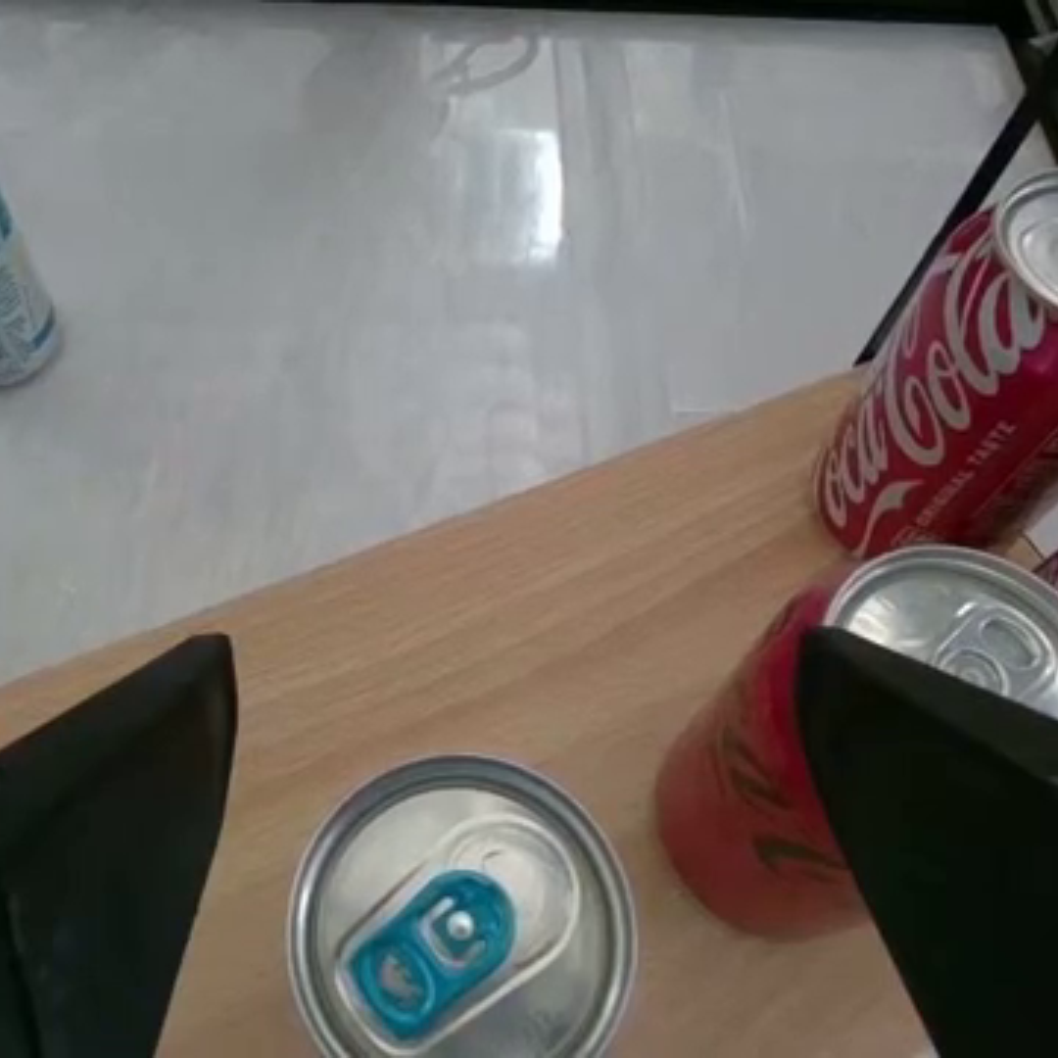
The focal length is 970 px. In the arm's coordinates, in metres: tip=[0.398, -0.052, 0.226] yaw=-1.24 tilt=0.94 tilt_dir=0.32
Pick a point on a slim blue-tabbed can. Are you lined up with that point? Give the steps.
Slim blue-tabbed can: pixel (459, 912)
Where the gripper would land, going straight down: (490, 809)
Offset right in the picture ≈ -0.005 m
Offset up in the picture ≈ -0.014 m
Picture right, in the arm's axes = (cos(yaw), sin(yaw)) = (cos(-1.24), sin(-1.24)) = (0.325, -0.946)
Picture up, in the arm's axes = (-sin(yaw), cos(yaw)) = (0.946, 0.325)
Move = offset right × picture right + offset up × picture up = -0.005 × (0.325, -0.946) + (-0.014) × (0.946, 0.325) = (-0.015, 0.000) m
Target = tip + move = (0.398, -0.052) + (-0.015, 0.000) = (0.383, -0.052) m
Length of the move = √((-0.015)² + 0.000²) = 0.015 m
Lined up (within 0.02 m)? 0.015 < 0.02, so yes
